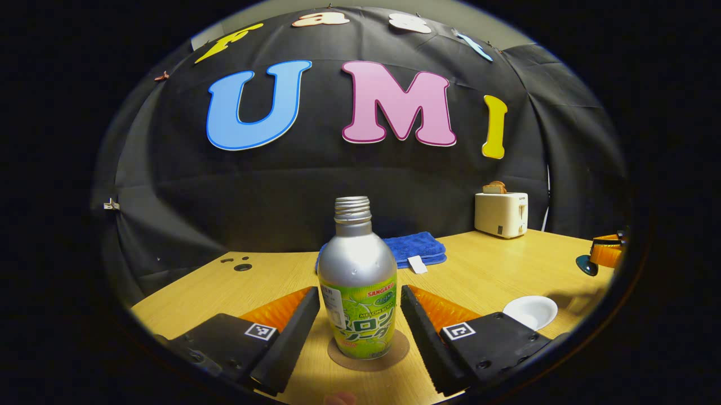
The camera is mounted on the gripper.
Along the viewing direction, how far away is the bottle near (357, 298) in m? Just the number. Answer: 0.103
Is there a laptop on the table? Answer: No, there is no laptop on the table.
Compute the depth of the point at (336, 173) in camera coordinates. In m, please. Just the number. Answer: 0.444
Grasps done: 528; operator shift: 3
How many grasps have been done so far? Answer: 528 grasps
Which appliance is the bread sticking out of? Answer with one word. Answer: Toaster
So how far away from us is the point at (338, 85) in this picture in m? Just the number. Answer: 0.381
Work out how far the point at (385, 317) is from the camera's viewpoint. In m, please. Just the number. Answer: 0.111
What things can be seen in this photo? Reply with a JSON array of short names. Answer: ["bottle", "toaster", "bread", "blue cloth", "white dish", "table", "black curtain", "large letters", "gripper fingers"]
